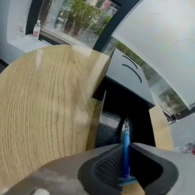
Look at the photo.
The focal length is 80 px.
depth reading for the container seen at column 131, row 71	22 centimeters.
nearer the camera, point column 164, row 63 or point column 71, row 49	Point column 71, row 49.
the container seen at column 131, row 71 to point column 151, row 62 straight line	65 centimeters.
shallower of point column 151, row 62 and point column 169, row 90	Point column 151, row 62.
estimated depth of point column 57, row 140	12 centimeters.
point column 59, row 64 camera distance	22 centimeters.
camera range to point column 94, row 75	26 centimeters.
